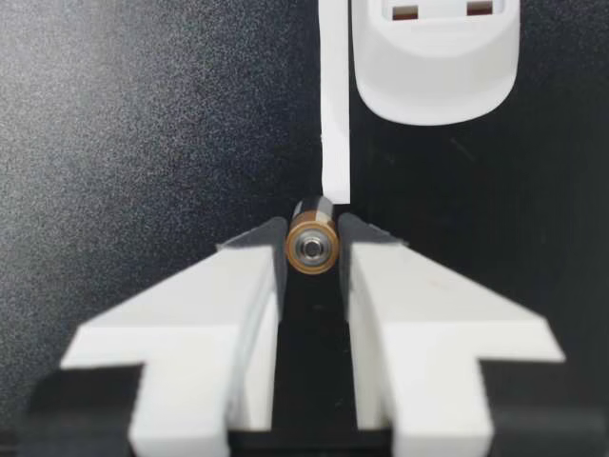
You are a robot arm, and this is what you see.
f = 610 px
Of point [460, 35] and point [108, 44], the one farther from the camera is point [108, 44].
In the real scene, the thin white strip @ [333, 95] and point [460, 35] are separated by 4.5 centimetres, point to point.
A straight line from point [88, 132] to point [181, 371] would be 15.5 centimetres long.
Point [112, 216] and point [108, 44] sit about 5.5 centimetres from each other.
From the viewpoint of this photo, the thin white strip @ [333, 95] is 19.2 centimetres away.
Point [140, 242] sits 20.4 centimetres from the camera.
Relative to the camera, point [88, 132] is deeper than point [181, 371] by 13.6 centimetres.
